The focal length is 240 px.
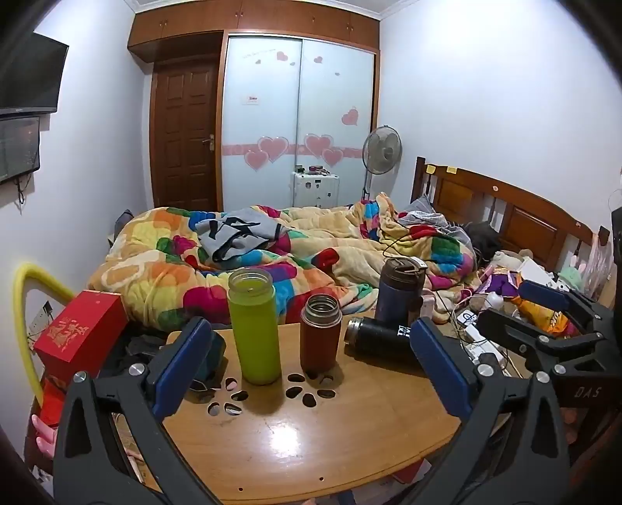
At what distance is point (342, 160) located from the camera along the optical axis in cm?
230.2

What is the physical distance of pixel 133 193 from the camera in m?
1.989

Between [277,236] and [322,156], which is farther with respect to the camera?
[322,156]

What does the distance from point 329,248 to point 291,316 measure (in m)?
0.354

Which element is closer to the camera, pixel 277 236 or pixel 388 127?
pixel 277 236

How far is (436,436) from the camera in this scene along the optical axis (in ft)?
0.764

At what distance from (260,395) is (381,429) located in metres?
0.187

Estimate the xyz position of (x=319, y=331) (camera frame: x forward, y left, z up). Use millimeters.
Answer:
(318, -12, -110)

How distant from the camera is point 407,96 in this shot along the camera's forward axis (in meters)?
1.653

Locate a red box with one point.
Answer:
(79,333)

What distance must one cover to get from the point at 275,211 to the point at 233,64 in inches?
63.22

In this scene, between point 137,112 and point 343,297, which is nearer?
point 343,297

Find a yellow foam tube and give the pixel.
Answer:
(19,312)

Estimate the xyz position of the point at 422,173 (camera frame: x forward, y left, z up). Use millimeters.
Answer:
(1639, -861, 602)

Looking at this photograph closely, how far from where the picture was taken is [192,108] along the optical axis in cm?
212.8

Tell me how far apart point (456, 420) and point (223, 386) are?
37.6 cm

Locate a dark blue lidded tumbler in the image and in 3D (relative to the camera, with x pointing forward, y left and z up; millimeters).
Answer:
(400, 291), at (383, -152, -69)

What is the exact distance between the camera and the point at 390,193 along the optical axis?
2.157 m

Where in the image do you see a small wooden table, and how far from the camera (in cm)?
(311, 439), 24.7 cm

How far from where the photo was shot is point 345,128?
2.161m

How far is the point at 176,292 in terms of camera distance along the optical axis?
558 millimetres

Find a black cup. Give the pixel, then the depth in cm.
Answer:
[383,340], 36.9 cm

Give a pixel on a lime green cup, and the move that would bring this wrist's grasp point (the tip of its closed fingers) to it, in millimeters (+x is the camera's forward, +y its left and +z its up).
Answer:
(255, 328), offset (151, 70, -62)
